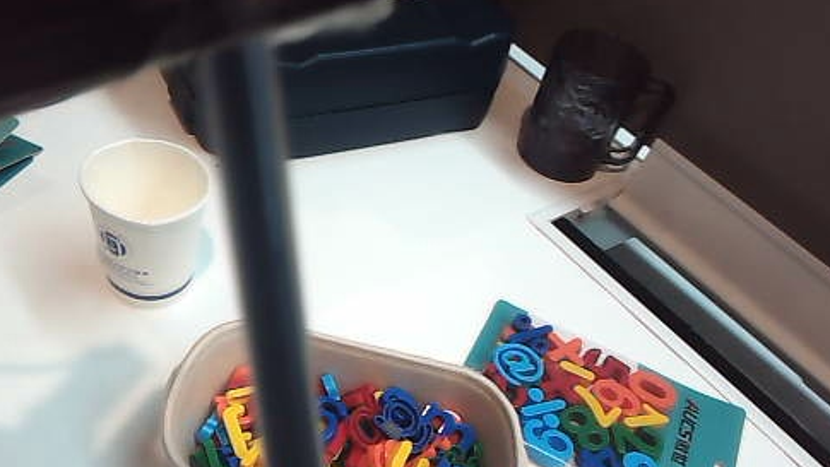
Does a push to the left in the image carry the paper cup near [146, 187] away from or toward the solid black mug near [598, 88]?
Answer: Away from.
If we cropped this photo down to only its right half, would the paper cup near [146, 187] still be in it?
Answer: No.
